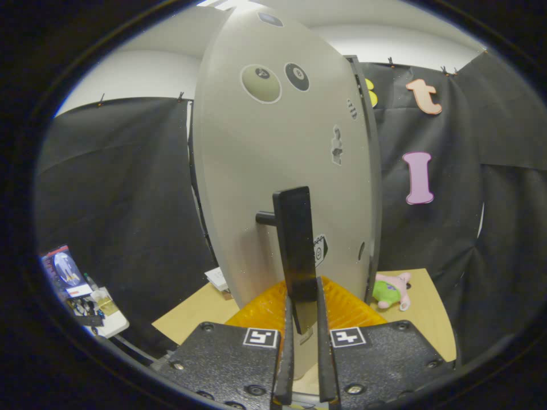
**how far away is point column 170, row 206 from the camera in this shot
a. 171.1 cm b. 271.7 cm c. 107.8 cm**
c

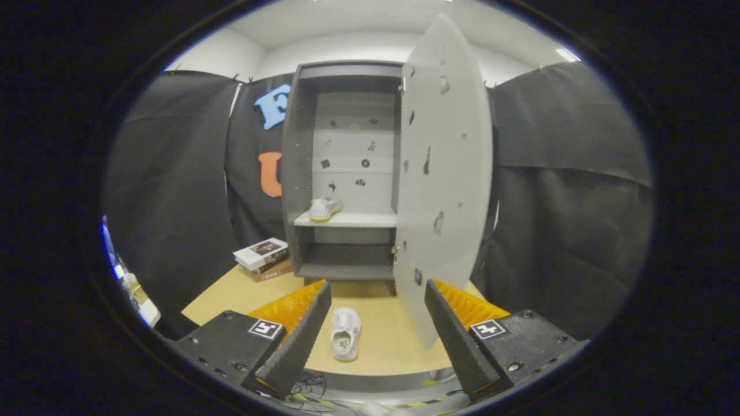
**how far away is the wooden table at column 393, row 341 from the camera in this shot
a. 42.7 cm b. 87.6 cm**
a

